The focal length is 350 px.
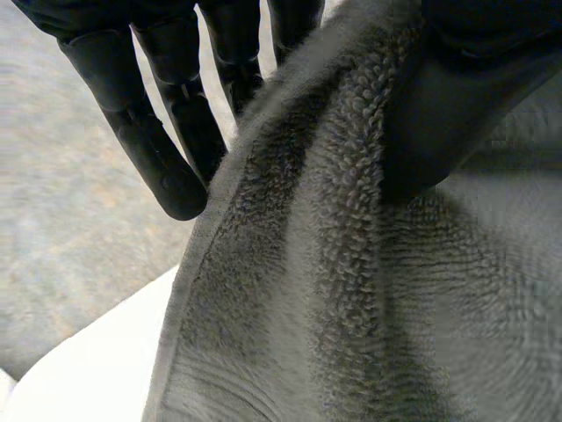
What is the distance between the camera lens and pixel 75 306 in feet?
1.698

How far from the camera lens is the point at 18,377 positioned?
1.626ft

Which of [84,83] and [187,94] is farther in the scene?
[84,83]

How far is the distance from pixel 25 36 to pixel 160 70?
45.2 cm

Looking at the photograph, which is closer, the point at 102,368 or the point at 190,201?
the point at 190,201

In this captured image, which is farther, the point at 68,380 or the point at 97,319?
the point at 97,319

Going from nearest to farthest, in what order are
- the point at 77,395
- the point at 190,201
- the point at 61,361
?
the point at 190,201 < the point at 77,395 < the point at 61,361

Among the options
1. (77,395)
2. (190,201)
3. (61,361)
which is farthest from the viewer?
(61,361)

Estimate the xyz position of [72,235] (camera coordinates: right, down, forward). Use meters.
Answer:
(-0.305, 0.031, 0.499)

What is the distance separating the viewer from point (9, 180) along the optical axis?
45.6 cm

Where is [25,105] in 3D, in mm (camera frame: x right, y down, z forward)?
(-337, -142, 448)

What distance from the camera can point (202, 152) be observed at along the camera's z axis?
0.447 feet

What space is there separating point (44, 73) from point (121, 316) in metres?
0.345

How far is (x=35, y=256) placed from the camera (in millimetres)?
485

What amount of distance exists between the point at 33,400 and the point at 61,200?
25.3 cm

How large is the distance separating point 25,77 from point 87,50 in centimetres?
46.0

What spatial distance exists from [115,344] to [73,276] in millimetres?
149

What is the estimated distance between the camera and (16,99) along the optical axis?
44.3 cm

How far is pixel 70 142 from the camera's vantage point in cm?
47.5

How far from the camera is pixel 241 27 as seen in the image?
0.430ft

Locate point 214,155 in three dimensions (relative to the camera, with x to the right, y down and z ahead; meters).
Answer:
(-0.027, -0.023, 0.137)

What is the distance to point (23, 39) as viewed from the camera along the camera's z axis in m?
0.434

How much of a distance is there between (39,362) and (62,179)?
0.880 feet
